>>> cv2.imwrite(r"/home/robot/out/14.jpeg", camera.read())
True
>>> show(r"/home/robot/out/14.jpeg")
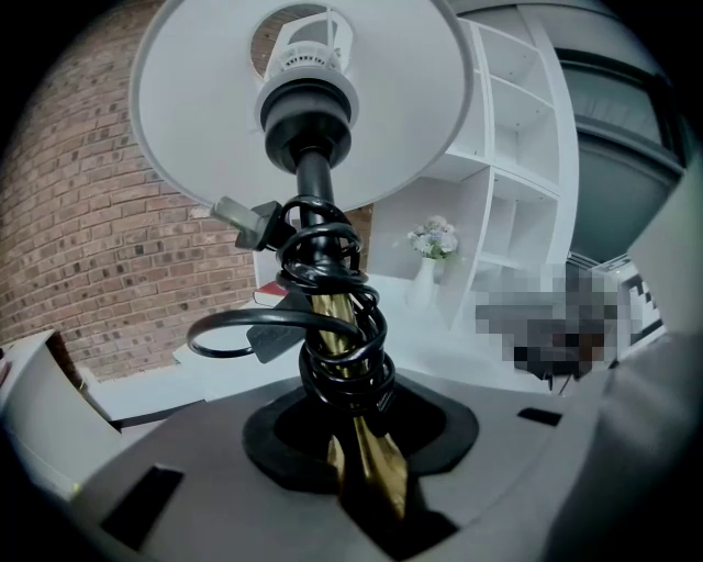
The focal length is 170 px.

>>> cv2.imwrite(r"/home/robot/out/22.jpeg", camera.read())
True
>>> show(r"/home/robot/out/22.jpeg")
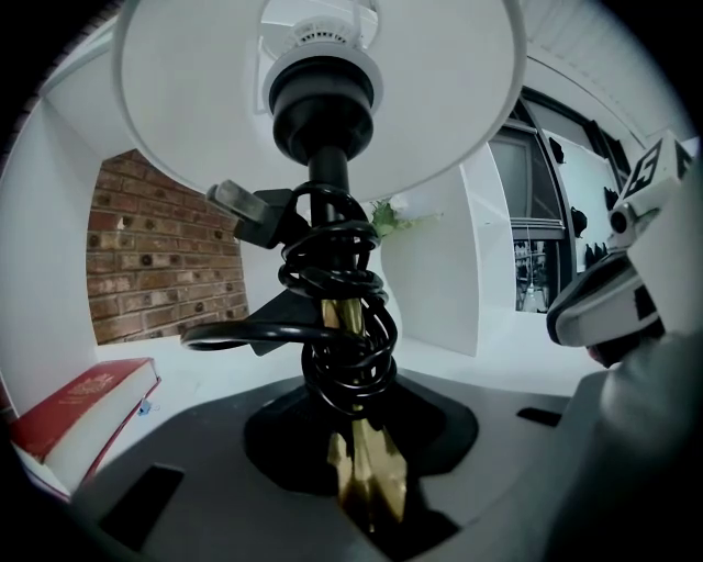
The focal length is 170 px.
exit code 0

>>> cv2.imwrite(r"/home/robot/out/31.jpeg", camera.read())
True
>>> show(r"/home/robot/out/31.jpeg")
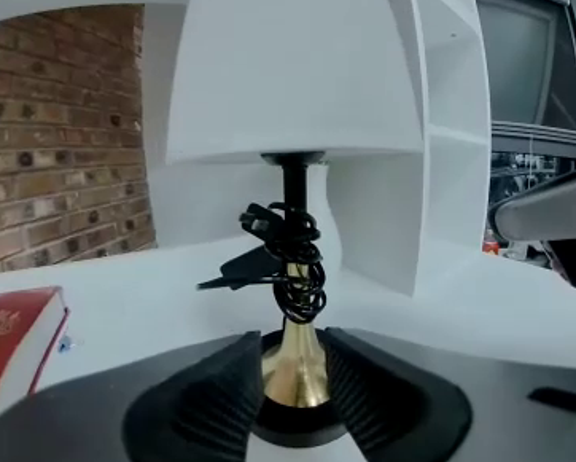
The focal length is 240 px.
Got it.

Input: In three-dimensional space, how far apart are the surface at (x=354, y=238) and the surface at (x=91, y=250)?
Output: roughly 70.0 cm
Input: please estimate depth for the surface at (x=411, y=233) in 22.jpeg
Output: The surface at (x=411, y=233) in 22.jpeg sits about 29.5 cm away.
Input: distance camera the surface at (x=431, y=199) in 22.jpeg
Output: That's 24.5 cm.
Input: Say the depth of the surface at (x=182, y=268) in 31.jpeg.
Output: The camera is 38.5 cm from the surface at (x=182, y=268) in 31.jpeg.
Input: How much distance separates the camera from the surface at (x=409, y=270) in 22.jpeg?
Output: I'd say 31.6 cm.
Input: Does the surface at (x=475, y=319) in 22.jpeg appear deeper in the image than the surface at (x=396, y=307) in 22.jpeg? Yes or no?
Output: No
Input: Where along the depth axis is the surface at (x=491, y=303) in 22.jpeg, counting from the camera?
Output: Somewhere near 39.2 cm.
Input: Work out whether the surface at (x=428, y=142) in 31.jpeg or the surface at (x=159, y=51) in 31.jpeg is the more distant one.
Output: That would be the surface at (x=159, y=51) in 31.jpeg.
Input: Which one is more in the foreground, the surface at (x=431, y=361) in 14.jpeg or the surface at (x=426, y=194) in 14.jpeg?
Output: It's the surface at (x=431, y=361) in 14.jpeg.
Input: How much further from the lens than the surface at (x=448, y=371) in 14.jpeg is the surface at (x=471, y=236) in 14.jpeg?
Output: Close to 7.4 cm.
